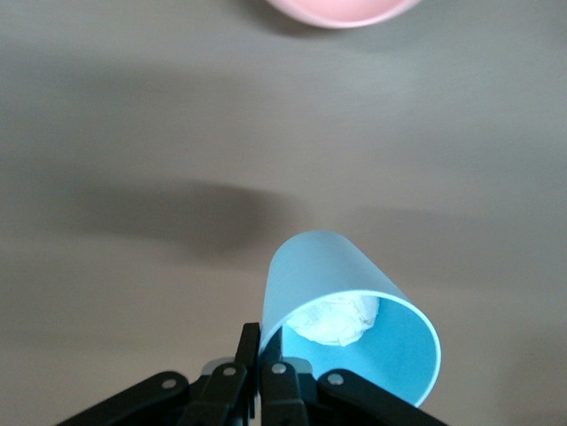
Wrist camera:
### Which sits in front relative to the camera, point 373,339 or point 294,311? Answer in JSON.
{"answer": "point 294,311"}

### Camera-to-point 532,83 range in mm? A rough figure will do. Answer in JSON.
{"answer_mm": 269}

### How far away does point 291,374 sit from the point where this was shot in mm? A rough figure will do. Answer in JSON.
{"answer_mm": 114}

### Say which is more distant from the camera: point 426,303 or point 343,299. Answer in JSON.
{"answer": "point 426,303"}

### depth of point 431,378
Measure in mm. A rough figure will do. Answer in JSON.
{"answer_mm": 150}

